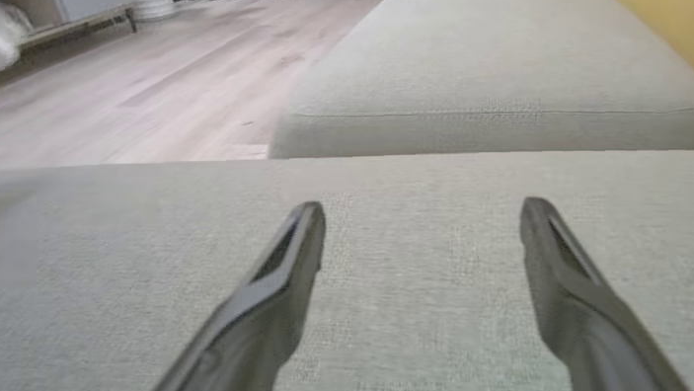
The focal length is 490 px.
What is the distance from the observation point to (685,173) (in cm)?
31.1

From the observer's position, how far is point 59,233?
34.5cm

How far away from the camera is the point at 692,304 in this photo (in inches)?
8.02

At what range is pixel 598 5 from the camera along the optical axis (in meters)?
0.843

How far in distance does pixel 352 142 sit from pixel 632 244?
400 mm

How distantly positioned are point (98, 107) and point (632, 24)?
172.9 cm

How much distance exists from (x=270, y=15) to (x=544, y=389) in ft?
9.998

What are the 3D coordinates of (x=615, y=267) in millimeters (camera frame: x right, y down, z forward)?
(135, 37, 232)

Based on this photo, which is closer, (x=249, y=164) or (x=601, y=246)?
(x=601, y=246)

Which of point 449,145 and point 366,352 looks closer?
point 366,352

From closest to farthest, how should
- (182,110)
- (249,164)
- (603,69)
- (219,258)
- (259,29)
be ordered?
(219,258) → (249,164) → (603,69) → (182,110) → (259,29)

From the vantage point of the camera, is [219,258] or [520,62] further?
[520,62]

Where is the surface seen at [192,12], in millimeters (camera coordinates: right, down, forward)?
(-1020, -1220, 3357)

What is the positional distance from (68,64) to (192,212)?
8.252ft

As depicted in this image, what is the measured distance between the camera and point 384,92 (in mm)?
608

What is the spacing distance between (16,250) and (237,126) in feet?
3.964

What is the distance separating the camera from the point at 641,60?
1.932 feet

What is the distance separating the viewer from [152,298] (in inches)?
10.37

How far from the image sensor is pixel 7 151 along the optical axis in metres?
1.576

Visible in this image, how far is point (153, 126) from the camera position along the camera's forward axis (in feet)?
5.259

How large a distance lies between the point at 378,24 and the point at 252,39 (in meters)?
1.768

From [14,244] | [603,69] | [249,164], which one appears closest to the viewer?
[14,244]

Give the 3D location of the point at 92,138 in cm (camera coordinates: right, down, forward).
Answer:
(-75.9, -17.3, 157.3)
